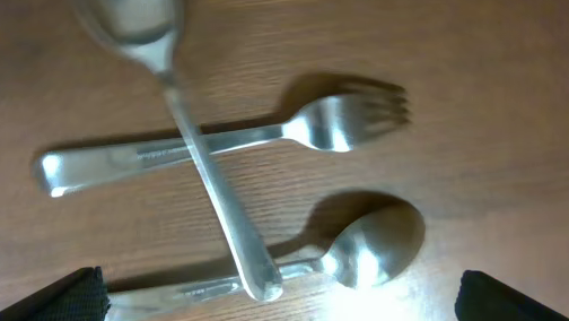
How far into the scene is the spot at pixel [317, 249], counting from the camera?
0.203 m.
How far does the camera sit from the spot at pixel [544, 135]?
0.219 m.
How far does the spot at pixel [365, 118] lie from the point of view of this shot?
0.184 m.
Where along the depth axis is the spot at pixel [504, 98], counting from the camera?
0.210 m.
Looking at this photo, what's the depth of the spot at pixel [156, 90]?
0.174 m.
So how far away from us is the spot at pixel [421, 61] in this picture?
0.197 m.
